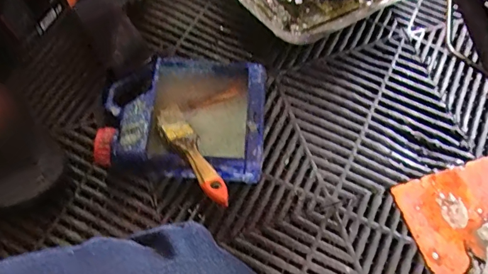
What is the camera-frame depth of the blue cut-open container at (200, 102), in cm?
52.7
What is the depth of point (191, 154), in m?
0.46
